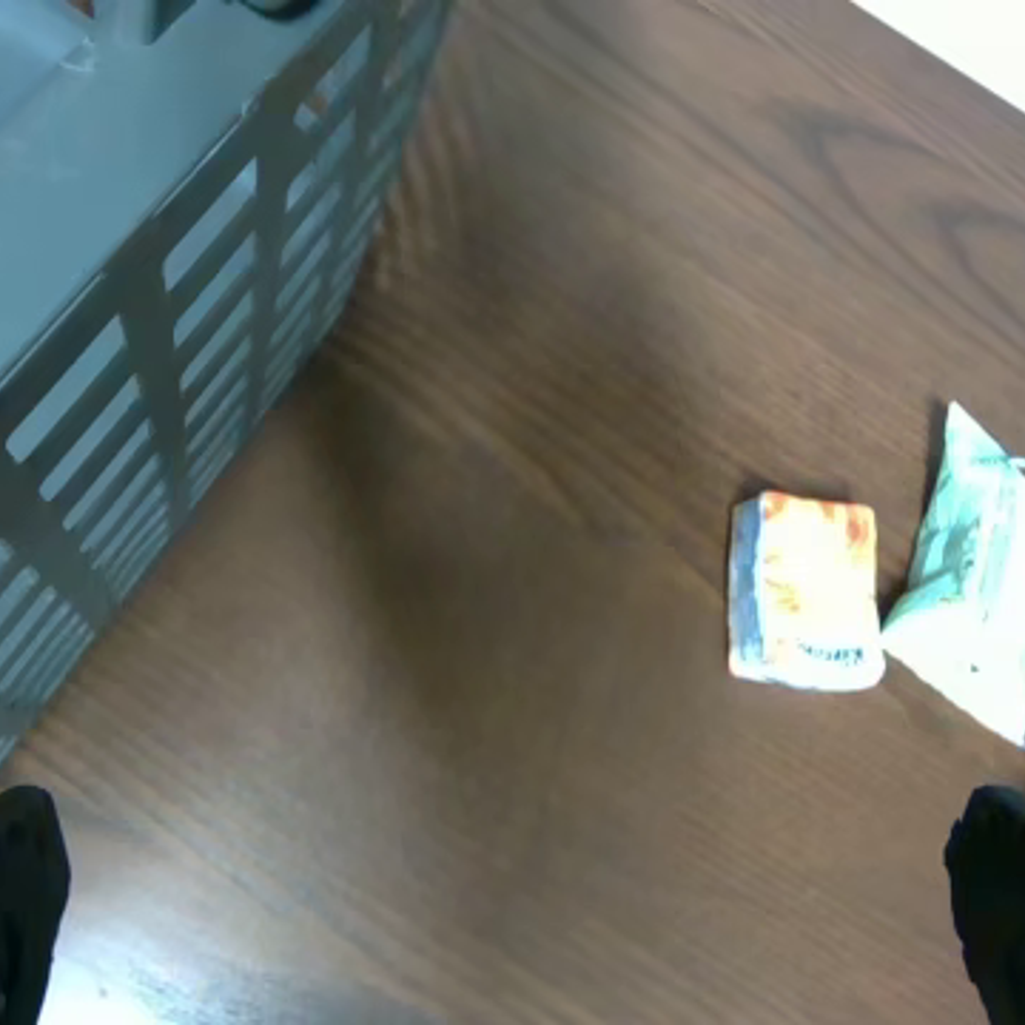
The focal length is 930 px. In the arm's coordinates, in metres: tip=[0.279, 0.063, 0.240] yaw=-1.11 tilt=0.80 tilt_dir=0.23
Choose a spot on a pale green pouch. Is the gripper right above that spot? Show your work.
Pale green pouch: pixel (969, 624)
Going straight down, the gripper lands at: (326, 824)
Gap right in the picture: about 0.243 m
Gap up in the picture: about 0.077 m
Picture right, in the arm's axes = (cos(yaw), sin(yaw)) = (cos(-1.11), sin(-1.11)) = (0.445, -0.896)
Picture up, in the arm's axes = (-sin(yaw), cos(yaw)) = (0.896, 0.445)
Move = gap right * picture right + gap up * picture up = 0.243 * (0.445, -0.896) + 0.077 * (0.896, 0.445) = (0.177, -0.183) m
Target = tip + move = (0.279, 0.063) + (0.177, -0.183) = (0.456, -0.120) m
Length of the move = sqrt(0.177^2 + (-0.183)^2) = 0.255 m
Lined up (within 0.02 m)? 0.255 >= 0.02, so no
